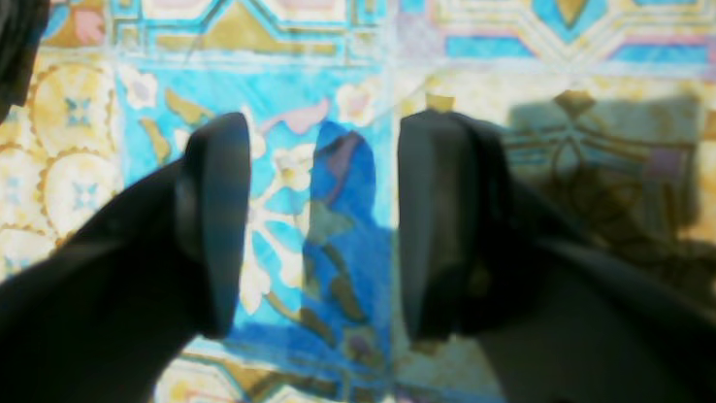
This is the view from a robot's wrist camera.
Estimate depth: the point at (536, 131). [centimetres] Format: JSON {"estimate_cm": 15.5}
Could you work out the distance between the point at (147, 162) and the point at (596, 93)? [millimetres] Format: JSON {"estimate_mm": 149}
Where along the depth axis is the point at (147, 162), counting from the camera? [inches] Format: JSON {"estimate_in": 7.4}
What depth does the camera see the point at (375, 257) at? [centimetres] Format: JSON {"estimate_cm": 17.4}
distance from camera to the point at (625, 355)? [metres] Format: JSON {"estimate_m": 0.063}
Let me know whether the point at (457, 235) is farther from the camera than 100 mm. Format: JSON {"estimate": false}
